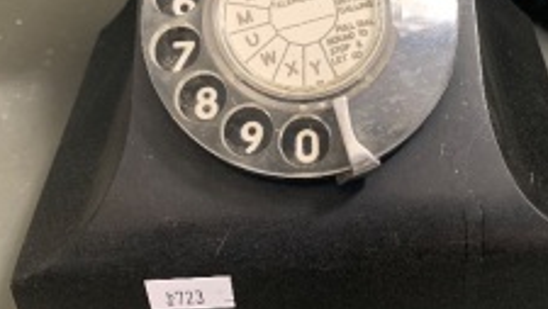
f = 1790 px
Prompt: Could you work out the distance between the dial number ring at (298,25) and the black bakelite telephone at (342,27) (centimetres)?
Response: Looks like 1.2 cm.

